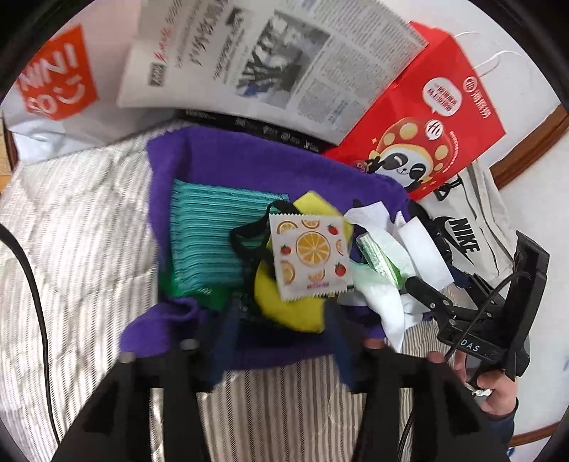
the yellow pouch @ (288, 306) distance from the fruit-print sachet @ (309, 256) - 4.0 cm
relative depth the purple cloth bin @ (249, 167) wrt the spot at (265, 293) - 7.7 cm
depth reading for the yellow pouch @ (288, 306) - 14.3 cm
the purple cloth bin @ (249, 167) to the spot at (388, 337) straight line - 21.8 cm
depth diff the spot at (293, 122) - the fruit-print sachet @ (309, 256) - 6.6 cm
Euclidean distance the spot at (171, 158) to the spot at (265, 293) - 13.6 cm
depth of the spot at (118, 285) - 13.7 cm
